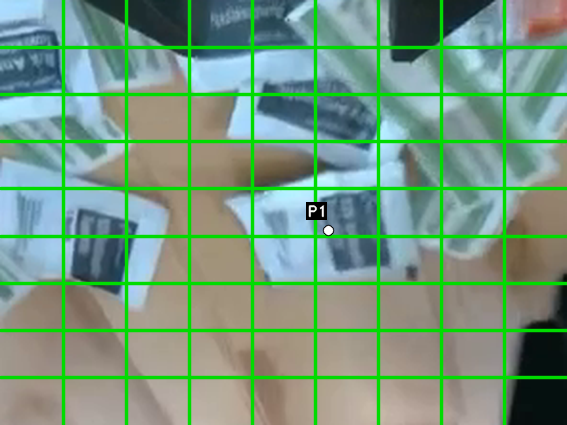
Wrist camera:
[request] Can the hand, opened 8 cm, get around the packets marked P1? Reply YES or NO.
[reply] YES.
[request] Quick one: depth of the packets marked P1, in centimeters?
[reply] ~21.0 cm.
